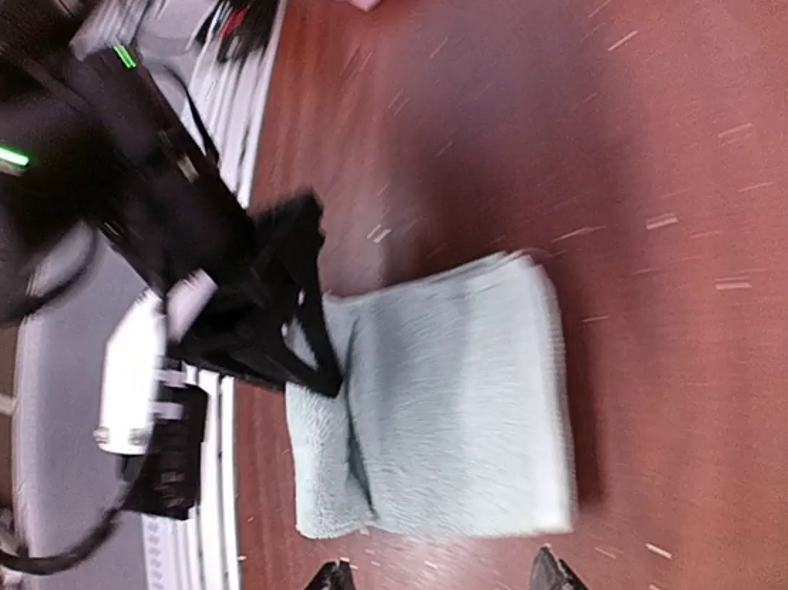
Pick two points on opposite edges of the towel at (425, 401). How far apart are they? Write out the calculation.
Physical size ≈ 13.3 cm
Edges: (415, 282), (438, 536)
Apparent size = √((438 - 415)² + (536 - 282)²) = 255 px
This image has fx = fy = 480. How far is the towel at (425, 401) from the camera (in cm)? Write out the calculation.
Distance from the camera = focal length · physical size / apparent size = 480 · 13.3 / 255 = 25.0 cm
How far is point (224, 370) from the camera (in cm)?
21.6
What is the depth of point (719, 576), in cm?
17.8
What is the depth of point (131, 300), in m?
0.406
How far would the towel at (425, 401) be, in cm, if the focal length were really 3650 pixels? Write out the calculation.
Distance from the camera = focal length · physical size / apparent size = 3650 · 13.3 / 255 = 190.4 cm
